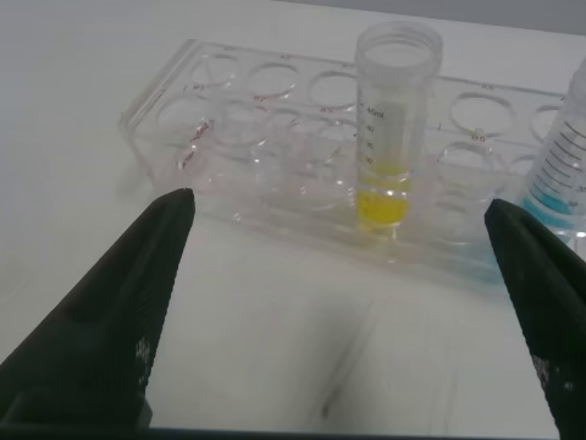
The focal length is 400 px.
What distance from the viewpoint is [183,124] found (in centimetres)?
31.2

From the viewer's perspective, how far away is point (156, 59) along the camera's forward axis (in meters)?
0.364

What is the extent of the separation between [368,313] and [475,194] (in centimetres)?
8.5

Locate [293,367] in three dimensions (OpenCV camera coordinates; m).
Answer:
(0.000, 0.076, 0.202)

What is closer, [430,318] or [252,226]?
[430,318]

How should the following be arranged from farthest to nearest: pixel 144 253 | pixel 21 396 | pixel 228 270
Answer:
pixel 228 270, pixel 144 253, pixel 21 396

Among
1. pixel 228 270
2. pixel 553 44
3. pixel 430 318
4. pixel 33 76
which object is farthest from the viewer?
pixel 33 76

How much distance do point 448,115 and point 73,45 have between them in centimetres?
35.4

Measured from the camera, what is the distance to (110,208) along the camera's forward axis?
0.273 meters

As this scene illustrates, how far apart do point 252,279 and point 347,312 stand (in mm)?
58

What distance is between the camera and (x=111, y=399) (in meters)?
0.073

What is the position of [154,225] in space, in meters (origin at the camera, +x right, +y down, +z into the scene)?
(-0.034, 0.001, 0.100)

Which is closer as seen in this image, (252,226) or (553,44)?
(252,226)

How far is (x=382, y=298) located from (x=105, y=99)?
28.0 cm

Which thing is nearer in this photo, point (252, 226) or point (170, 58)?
point (252, 226)

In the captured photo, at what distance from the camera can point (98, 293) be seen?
0.267 feet

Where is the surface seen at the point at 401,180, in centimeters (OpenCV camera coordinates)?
(5.2, -1.9, 18.9)

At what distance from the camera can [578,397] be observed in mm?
75

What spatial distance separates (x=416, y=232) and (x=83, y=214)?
0.218 m

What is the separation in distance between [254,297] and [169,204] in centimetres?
12.9

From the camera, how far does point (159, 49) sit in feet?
1.223

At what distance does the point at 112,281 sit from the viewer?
0.084 m

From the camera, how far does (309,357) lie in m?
0.204
